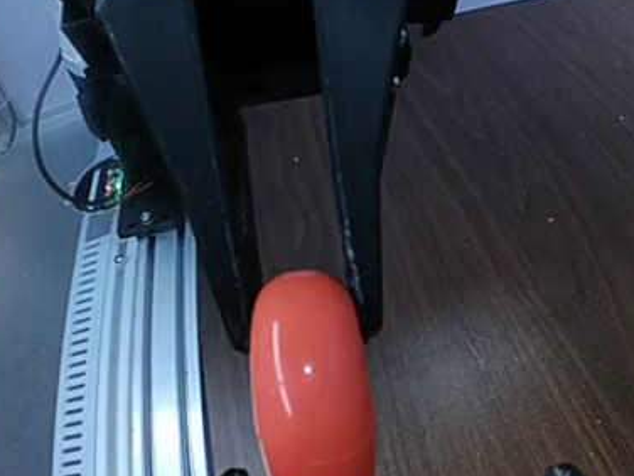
Is the camera more than 82 centimeters away from the surface at (381, 454)?
No
Which is nearer to the camera, would you say: the surface at (14, 27) or the surface at (140, 173)? Tell me briefly.
The surface at (140, 173).
Estimate depth: the surface at (545, 81). Tell me briefly.
I'd say 54.1 centimeters.
Tell me the distance between the surface at (140, 173) and the surface at (545, 81). Tell me briefly.
Around 42.3 centimeters.
